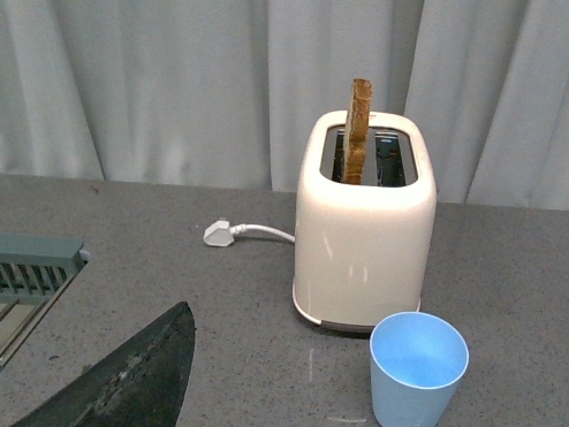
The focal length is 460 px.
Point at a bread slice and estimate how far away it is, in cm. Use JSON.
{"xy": [358, 130], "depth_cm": 38.8}
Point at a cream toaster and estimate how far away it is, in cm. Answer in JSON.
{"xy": [364, 230], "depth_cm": 40.2}
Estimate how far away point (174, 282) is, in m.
0.534
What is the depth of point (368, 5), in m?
0.574
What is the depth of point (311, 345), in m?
0.464
